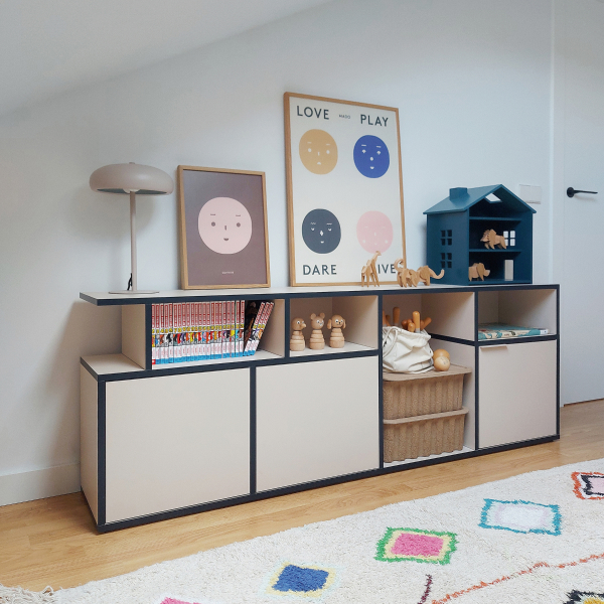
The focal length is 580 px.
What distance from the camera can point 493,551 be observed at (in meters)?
1.72

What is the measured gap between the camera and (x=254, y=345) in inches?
85.9

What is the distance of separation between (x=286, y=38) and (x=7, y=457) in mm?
2047

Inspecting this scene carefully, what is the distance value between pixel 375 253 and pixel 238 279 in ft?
2.38

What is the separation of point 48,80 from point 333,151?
1.26 meters

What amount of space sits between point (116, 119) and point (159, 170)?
15.2 inches

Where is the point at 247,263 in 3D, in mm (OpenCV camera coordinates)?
(-232, -162, 2424)

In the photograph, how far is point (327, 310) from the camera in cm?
265

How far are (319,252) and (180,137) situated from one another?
2.54 feet

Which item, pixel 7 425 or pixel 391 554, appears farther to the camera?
pixel 7 425

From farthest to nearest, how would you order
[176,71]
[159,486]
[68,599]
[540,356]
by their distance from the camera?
1. [540,356]
2. [176,71]
3. [159,486]
4. [68,599]

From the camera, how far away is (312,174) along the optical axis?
2611 mm

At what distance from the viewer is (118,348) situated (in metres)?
2.28

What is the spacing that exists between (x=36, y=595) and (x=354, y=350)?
1336mm

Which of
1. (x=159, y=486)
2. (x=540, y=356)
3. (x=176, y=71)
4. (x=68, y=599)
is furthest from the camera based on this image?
(x=540, y=356)

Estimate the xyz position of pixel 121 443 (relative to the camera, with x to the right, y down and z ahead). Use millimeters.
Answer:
(-589, 459, 1881)

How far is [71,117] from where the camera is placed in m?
2.16

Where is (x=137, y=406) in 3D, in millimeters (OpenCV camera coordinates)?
(-542, 342, 1901)

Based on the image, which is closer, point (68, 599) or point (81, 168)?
point (68, 599)

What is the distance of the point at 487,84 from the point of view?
312cm

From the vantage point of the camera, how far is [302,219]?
2.58 meters

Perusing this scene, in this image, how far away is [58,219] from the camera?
85.0 inches
